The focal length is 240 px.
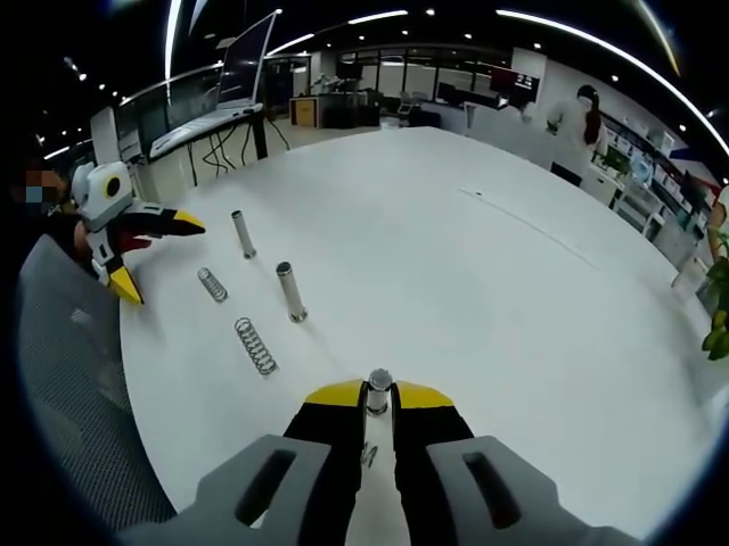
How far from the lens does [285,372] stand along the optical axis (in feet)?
0.544

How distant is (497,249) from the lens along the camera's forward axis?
0.287 m

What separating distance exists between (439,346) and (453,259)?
4.59 inches

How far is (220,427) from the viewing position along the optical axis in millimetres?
126

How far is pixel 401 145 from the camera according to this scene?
628 mm

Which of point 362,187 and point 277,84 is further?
point 277,84

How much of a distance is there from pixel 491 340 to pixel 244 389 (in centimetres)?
21.0

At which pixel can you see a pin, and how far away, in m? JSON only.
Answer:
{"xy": [378, 386], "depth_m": 0.116}

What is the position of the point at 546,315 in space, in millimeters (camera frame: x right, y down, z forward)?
(187, 41, 212)

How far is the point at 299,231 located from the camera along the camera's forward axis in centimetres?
29.3

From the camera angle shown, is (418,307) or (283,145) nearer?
(418,307)

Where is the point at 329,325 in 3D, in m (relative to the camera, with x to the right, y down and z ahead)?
(-0.037, 0.040, 0.199)

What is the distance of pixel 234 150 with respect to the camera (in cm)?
286.8

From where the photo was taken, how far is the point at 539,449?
0.385ft

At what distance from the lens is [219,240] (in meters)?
0.279

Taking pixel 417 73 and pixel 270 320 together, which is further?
pixel 417 73

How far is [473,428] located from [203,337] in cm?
23.8

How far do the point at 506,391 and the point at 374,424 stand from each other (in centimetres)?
10.8
